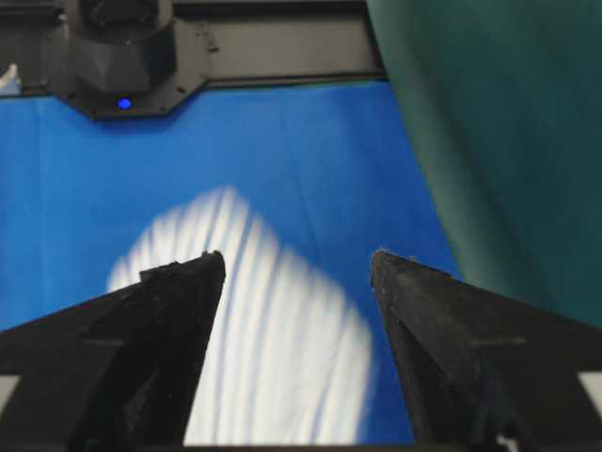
distance camera to the green wall located at (x=499, y=141)	22 in.
farther item, point (x=280, y=100) vs the striped towel located at (x=283, y=349)	Point (x=280, y=100).
foreground pick, point (x=340, y=107) vs point (x=339, y=340)	Point (x=339, y=340).
point (x=446, y=70) depth beyond point (x=415, y=306)	20 in.
the blue cloth located at (x=310, y=160) distance to camera	27 in.
farthest of point (x=241, y=330) and point (x=41, y=338)	Point (x=241, y=330).
Euclidean distance the green wall located at (x=499, y=141) to the blue cloth located at (x=310, y=160)	8 in.
